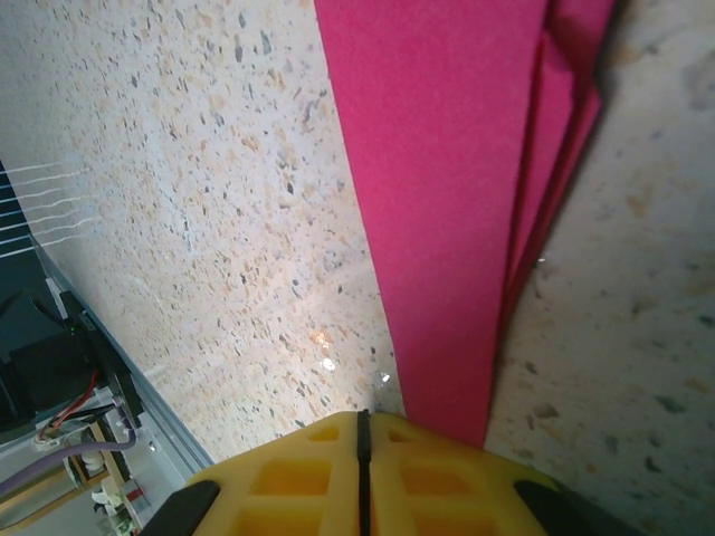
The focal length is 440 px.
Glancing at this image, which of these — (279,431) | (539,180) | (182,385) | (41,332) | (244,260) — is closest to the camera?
(539,180)

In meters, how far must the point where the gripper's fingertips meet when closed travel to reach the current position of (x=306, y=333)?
0.026

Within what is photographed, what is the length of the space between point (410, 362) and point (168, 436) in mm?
310

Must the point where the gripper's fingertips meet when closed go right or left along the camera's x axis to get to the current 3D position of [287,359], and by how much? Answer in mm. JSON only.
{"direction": "left", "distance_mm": 20}

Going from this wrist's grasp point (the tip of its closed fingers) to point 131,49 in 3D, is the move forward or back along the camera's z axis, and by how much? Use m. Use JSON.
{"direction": "forward", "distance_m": 0.027}

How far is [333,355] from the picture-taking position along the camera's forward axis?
97 mm

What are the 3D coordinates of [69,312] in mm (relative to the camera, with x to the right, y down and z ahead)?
(-310, 42, 464)

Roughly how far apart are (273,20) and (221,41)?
1.9 centimetres

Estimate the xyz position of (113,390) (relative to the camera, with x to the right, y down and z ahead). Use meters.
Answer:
(-0.236, 0.113, 0.416)

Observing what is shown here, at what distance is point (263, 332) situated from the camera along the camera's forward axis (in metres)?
0.122

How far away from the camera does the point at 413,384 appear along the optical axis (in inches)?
3.03

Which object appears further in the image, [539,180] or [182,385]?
[182,385]

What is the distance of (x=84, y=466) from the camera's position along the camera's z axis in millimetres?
2083

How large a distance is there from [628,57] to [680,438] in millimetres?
40

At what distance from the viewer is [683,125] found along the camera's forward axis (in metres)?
0.038

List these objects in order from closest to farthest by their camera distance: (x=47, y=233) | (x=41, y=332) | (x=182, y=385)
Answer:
(x=182, y=385) < (x=47, y=233) < (x=41, y=332)

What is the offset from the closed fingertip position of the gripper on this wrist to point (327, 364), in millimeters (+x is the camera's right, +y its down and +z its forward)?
(-9, -13, 8)

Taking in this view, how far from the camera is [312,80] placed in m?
0.071

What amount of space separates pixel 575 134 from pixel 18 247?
0.776 meters

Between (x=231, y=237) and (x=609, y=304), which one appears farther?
(x=231, y=237)

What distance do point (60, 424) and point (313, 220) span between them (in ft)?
1.461

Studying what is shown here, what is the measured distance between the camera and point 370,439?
76 millimetres

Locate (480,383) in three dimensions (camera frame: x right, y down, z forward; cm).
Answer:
(1.8, 1.7, 6.5)

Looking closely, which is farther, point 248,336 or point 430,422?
point 248,336

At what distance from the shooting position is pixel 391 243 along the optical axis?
0.068 m

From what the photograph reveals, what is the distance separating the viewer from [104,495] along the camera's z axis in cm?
200.5
